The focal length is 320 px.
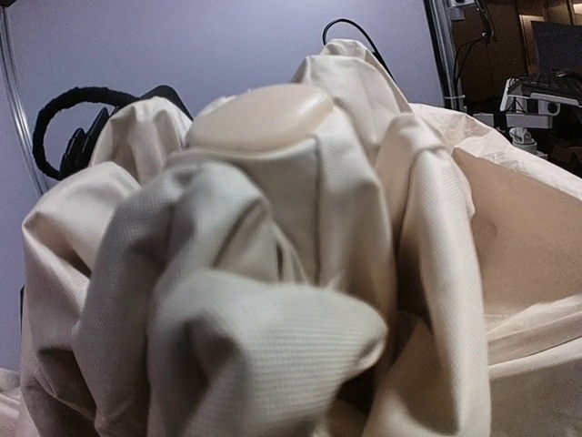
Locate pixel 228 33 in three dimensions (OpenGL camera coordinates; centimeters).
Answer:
(-12.7, 37.4, -56.6)

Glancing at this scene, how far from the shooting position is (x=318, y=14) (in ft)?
1.81

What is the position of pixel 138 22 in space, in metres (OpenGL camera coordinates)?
(-0.327, 0.421, -0.544)

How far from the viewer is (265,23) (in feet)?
1.83

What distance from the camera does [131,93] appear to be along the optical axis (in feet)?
2.00

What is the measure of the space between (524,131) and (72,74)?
1054 mm

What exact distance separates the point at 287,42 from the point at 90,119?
483 millimetres

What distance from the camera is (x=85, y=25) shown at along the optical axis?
0.53 m

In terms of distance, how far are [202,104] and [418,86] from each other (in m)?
0.46

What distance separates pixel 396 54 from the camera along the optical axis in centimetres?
58.3

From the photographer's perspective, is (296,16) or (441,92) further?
(441,92)

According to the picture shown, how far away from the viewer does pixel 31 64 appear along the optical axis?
55.6 centimetres

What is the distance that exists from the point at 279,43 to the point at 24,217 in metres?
0.72

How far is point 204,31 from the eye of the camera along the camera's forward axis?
0.56m

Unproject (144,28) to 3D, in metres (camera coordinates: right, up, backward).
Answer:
(-0.314, 0.405, -0.551)

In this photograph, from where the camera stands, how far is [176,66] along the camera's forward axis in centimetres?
59.1

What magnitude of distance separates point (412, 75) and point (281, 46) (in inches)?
11.00

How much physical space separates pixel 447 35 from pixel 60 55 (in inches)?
34.74

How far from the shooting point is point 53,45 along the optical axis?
54.4 centimetres

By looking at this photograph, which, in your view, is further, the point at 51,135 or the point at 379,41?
the point at 51,135
